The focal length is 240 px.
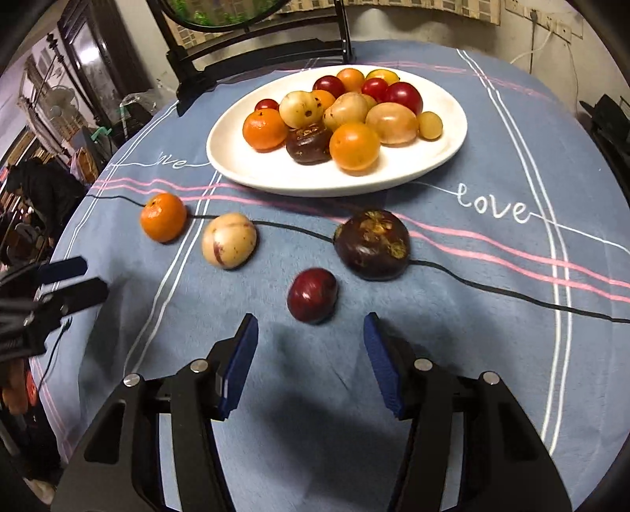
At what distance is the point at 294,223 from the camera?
0.176m

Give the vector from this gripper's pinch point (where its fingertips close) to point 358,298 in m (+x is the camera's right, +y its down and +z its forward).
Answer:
(0.026, -0.012, 0.009)

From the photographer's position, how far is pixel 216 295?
0.532 feet

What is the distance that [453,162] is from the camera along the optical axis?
17.0cm

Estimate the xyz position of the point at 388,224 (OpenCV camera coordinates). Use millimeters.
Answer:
(44, -19, 136)

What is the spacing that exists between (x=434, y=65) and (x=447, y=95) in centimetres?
17.2

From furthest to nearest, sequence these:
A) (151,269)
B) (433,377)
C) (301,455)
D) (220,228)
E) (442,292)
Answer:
(151,269) > (220,228) > (442,292) > (301,455) > (433,377)

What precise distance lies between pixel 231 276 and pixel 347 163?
0.382 feet

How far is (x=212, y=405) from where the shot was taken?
0.199ft

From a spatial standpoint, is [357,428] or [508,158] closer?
[357,428]

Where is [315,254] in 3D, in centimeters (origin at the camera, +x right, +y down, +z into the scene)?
(0.2, -0.2, 15.9)

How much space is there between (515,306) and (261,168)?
0.737 feet

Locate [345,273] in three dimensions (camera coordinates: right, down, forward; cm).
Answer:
(2.1, 1.0, 14.8)

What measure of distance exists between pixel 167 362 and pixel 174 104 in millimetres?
545

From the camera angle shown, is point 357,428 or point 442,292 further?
point 442,292

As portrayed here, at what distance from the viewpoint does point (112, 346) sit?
0.503 ft

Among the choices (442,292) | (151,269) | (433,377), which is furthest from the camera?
(151,269)

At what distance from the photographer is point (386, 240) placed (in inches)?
5.13

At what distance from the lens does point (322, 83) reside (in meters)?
0.218

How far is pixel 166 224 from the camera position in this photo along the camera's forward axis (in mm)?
183

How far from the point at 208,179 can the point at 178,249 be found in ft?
0.264

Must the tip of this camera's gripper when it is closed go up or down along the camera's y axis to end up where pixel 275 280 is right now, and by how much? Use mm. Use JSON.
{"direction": "up", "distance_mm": 21}

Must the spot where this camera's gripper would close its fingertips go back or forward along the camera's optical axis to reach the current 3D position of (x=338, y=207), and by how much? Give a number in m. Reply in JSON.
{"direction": "forward", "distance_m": 0.044}

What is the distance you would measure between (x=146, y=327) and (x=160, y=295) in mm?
30

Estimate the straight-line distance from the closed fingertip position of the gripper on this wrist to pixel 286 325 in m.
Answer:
0.021

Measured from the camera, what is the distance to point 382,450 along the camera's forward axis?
0.304ft
